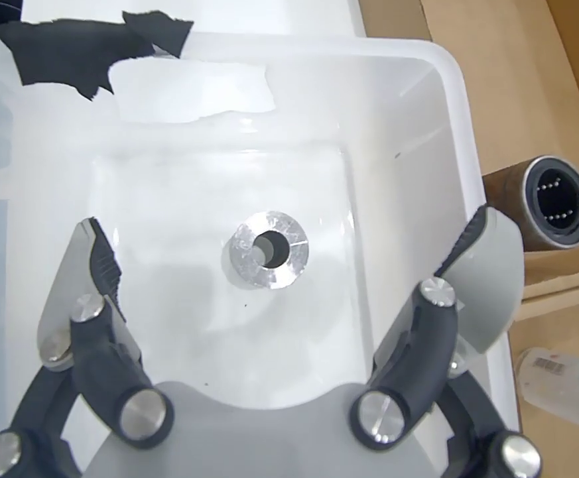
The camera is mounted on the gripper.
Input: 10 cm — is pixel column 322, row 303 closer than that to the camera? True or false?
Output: False
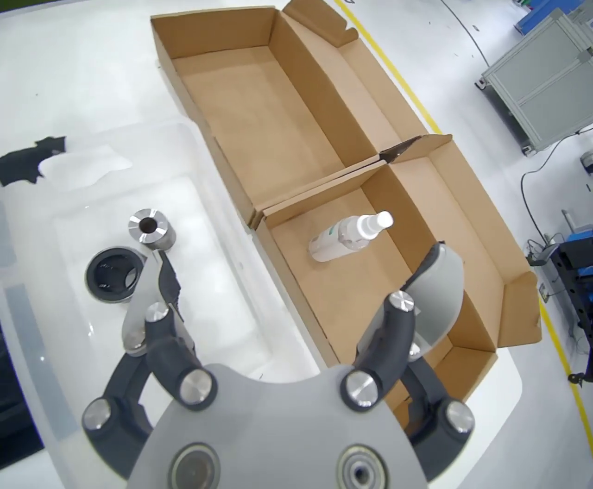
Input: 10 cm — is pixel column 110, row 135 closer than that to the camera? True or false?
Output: False
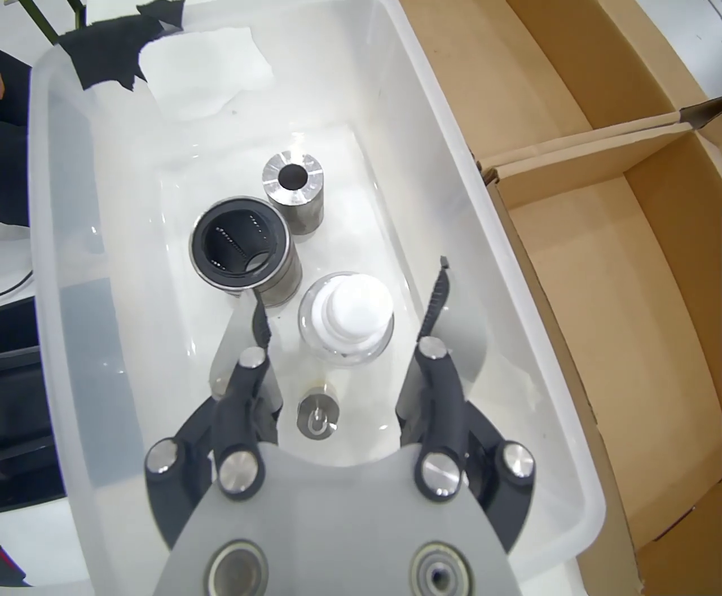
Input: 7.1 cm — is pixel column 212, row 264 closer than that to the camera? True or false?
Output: False
